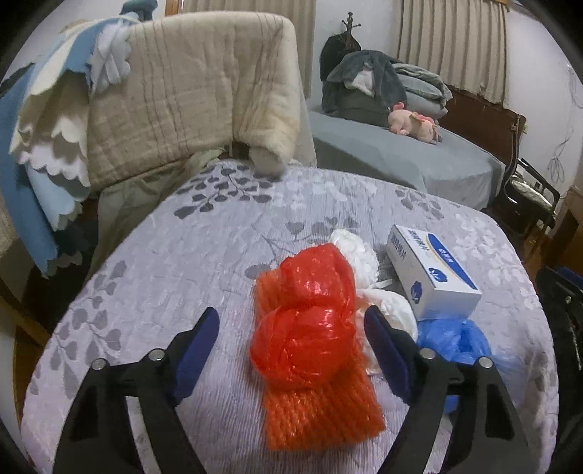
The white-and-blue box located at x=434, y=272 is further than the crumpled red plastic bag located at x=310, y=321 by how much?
3.8 centimetres
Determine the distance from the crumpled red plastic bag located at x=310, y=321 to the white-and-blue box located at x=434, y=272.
10.5 centimetres
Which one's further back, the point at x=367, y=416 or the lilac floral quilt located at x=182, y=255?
the lilac floral quilt located at x=182, y=255
